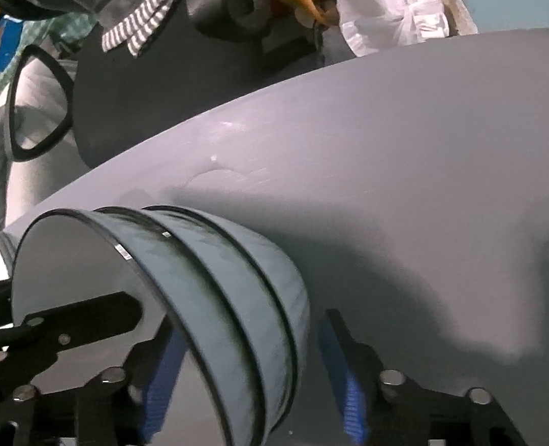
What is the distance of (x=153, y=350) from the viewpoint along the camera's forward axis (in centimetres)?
8.1

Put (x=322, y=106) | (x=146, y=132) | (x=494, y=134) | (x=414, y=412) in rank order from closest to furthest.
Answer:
(x=414, y=412), (x=494, y=134), (x=322, y=106), (x=146, y=132)

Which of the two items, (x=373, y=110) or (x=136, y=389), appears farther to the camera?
(x=373, y=110)

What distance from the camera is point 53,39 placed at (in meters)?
0.916

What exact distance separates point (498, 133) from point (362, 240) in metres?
0.083

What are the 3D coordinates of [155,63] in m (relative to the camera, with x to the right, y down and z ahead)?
(-0.195, -0.271, 0.451)

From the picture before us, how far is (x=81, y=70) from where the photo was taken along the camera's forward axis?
0.529m

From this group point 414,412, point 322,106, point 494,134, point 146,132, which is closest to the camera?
point 414,412

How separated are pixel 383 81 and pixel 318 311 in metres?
0.115

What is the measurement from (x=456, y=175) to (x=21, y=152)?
65.8cm

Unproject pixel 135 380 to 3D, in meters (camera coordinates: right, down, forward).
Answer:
(-0.035, 0.040, 0.066)

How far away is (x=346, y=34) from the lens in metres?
0.476

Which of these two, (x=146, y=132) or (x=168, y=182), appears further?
(x=146, y=132)

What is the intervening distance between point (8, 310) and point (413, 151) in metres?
0.208

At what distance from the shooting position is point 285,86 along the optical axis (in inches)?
5.88

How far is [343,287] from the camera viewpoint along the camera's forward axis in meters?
0.143

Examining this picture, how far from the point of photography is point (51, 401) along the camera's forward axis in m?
0.057

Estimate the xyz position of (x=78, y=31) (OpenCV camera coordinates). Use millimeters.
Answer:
(-805, -832, 953)

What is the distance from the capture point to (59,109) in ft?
2.671

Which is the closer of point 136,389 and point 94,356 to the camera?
point 136,389

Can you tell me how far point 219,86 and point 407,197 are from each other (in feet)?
1.171

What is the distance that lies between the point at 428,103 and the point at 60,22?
141.6 centimetres

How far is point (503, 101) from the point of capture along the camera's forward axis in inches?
4.22
